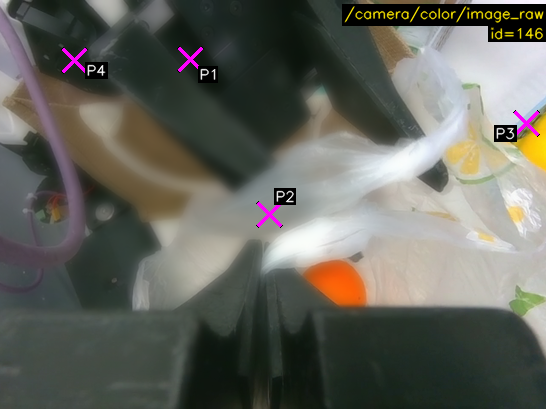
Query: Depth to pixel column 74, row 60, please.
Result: 242 mm
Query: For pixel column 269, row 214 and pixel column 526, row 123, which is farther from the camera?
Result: pixel column 526, row 123
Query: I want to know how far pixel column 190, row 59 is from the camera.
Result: 151 mm
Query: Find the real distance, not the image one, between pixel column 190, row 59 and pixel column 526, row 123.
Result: 414 mm
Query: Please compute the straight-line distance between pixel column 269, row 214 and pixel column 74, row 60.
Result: 193 mm
